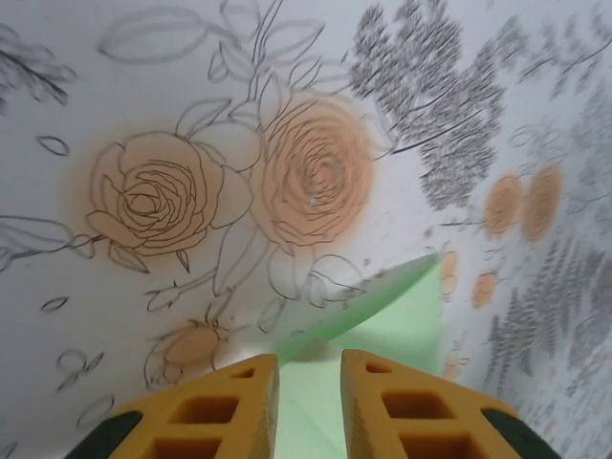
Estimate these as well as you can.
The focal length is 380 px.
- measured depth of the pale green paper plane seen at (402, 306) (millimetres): 139
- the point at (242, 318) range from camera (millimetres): 99
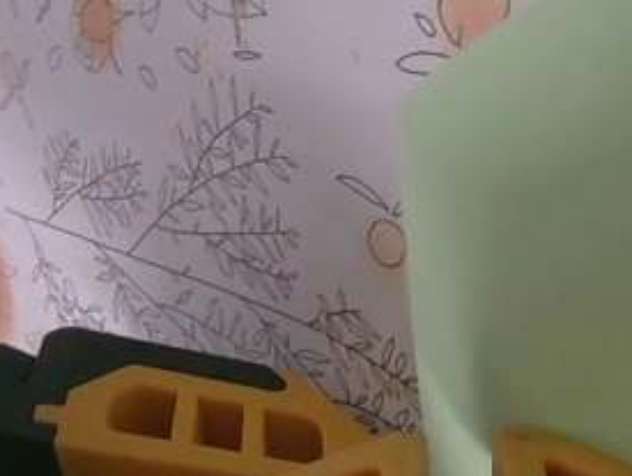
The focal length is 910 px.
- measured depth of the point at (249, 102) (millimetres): 163
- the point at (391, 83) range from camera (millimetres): 134
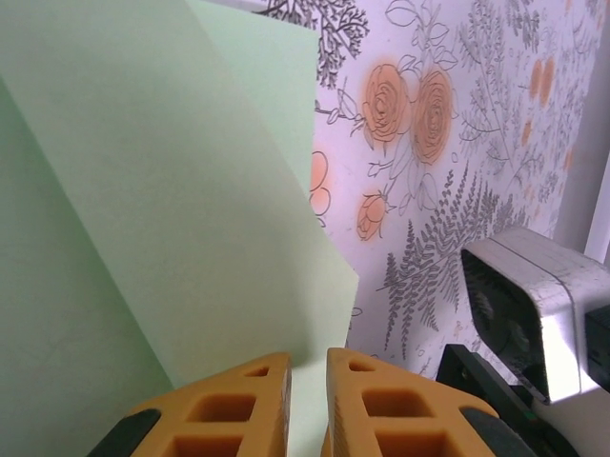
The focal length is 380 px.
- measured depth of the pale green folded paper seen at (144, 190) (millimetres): 69
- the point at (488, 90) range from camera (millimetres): 206
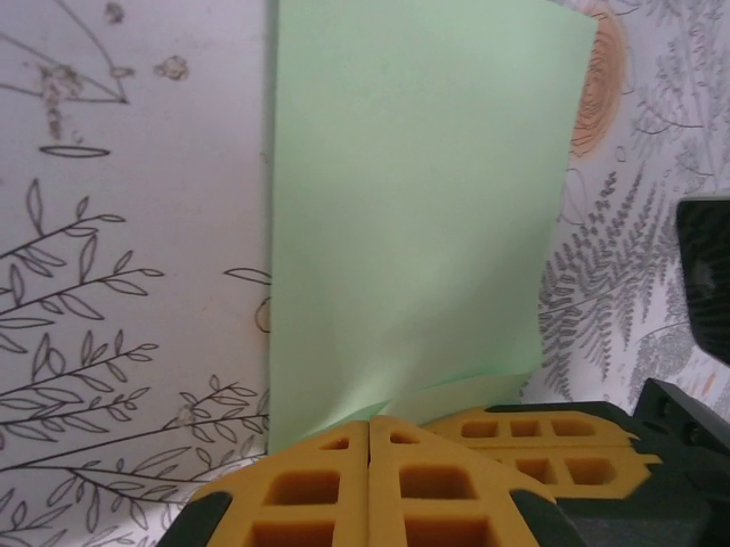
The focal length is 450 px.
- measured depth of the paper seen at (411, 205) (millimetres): 101
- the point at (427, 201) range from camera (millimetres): 104
